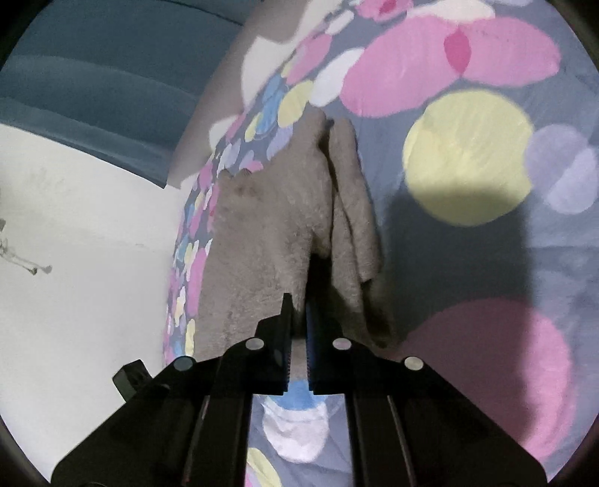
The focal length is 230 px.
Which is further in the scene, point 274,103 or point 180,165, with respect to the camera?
point 180,165

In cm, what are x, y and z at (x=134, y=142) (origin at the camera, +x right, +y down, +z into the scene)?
(-53.3, -32.6, 54.7)

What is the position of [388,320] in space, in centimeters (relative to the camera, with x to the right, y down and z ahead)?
(5.4, 4.7, 12.7)

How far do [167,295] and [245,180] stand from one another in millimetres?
1068

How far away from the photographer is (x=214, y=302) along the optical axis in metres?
0.24

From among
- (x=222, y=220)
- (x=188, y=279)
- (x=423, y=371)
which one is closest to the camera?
(x=423, y=371)

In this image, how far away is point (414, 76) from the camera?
0.491 feet

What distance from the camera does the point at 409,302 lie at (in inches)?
4.73

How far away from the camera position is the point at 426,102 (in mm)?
138

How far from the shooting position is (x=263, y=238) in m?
0.22

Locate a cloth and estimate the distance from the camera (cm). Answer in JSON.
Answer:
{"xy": [261, 232], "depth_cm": 22.7}

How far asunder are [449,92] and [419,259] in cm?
13.4

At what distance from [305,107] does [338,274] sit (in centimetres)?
27.9

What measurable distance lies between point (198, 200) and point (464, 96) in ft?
2.76

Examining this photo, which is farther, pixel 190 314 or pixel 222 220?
pixel 190 314

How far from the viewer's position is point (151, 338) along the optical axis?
93.3 cm

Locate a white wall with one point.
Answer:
[75,262]

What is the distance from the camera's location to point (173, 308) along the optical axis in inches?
29.43

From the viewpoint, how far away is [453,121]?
0.12 meters
